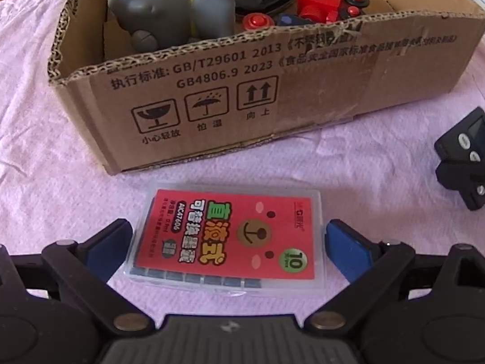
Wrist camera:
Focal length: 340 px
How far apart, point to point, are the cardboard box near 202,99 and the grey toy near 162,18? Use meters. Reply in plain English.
About 0.061 m, straight-line.
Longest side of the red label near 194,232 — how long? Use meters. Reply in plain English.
It's 0.075 m long.
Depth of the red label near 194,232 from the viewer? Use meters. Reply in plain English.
Roughly 0.143 m.
